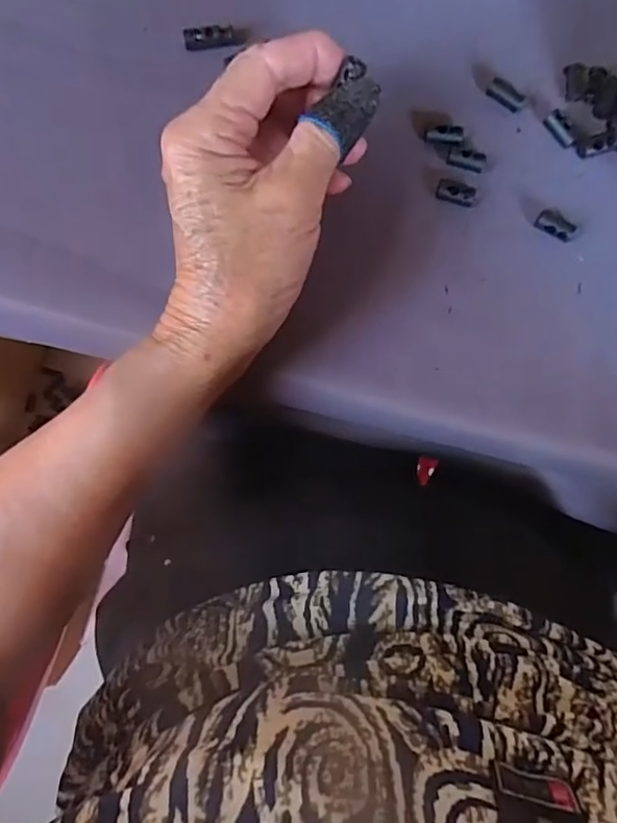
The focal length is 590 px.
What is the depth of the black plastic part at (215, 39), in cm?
29.0
